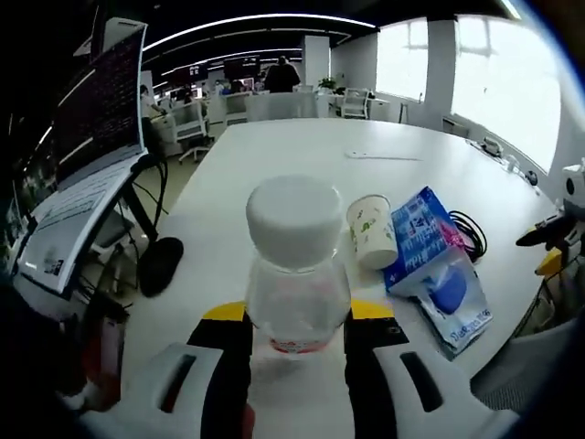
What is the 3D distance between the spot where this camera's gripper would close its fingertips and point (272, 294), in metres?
0.053

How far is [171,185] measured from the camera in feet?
6.656

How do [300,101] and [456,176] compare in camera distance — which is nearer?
[456,176]

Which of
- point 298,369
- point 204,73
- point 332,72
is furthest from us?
point 332,72

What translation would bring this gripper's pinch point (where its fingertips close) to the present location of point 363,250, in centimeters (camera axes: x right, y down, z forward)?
(7.7, -1.4, 8.6)

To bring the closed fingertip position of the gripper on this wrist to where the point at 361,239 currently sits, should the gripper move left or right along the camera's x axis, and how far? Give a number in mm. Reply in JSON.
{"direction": "right", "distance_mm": 77}

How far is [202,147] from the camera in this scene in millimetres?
2530

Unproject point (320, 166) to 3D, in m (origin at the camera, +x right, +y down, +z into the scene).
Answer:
(0.055, -0.128, 0.469)

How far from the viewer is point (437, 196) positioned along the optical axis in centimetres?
37.1

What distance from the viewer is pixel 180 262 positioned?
0.803 ft

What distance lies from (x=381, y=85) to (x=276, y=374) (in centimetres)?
468.4

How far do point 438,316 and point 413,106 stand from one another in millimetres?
3612

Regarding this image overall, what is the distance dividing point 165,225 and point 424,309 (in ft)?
1.426

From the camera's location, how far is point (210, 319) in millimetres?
81

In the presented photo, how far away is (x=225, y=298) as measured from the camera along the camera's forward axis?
0.674 ft

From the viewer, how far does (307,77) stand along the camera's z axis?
4.409 m

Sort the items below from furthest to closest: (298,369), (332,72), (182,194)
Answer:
(332,72) > (182,194) > (298,369)

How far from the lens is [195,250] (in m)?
0.264

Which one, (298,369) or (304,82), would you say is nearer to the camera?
(298,369)

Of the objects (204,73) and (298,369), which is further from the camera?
(204,73)

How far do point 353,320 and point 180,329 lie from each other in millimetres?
202

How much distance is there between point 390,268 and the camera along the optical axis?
0.217 meters

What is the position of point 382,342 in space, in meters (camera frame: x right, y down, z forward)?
(0.034, 0.050, 0.061)

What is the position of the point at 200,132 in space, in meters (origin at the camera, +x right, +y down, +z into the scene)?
(-1.390, -1.221, 2.296)

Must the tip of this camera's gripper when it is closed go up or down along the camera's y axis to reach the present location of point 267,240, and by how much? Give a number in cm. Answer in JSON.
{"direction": "up", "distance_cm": 4.4}

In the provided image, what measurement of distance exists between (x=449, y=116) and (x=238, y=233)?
312.9 centimetres

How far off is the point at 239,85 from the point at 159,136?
1614mm
